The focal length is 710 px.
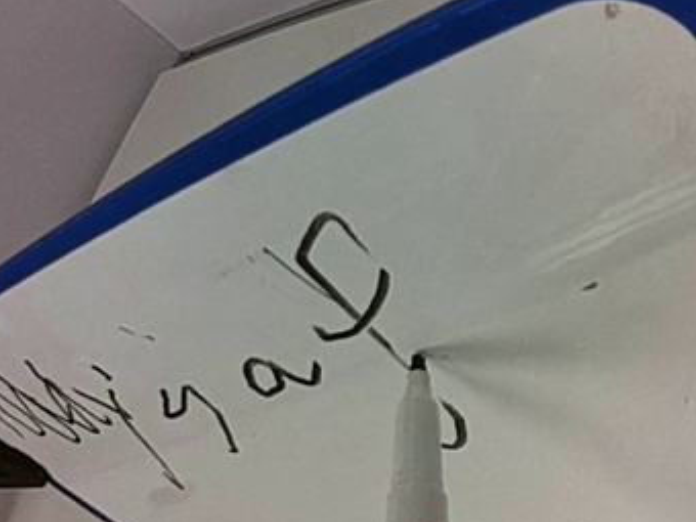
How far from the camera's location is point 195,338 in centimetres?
16.2

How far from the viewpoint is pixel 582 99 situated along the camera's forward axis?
0.294 ft

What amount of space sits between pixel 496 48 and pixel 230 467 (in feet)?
0.54

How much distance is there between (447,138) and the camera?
101mm

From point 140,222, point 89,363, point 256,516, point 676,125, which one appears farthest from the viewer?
point 256,516

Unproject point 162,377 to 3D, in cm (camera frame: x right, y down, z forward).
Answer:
(-4.9, 3.1, 18.1)

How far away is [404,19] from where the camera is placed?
1.754ft

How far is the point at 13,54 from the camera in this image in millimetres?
763

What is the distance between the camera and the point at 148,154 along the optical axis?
0.75 metres

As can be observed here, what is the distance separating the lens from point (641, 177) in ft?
0.31

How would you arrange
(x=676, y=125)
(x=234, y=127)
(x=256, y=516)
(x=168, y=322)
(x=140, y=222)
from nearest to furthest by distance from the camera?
(x=676, y=125)
(x=234, y=127)
(x=140, y=222)
(x=168, y=322)
(x=256, y=516)

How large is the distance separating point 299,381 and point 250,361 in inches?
0.48

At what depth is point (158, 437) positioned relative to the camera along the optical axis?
0.21 meters

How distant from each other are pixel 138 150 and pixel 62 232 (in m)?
0.67

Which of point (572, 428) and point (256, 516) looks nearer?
point (572, 428)

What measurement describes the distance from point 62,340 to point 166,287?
0.06m

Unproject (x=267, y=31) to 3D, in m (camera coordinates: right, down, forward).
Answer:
(-0.090, -0.247, 0.734)

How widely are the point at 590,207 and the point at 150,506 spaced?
226 millimetres

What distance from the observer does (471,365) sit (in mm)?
139

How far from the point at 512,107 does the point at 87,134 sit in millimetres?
829

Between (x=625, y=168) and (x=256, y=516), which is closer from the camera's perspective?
(x=625, y=168)

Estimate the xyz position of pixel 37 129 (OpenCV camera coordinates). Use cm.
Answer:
(-37.7, -15.4, 79.0)

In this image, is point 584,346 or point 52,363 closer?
point 584,346
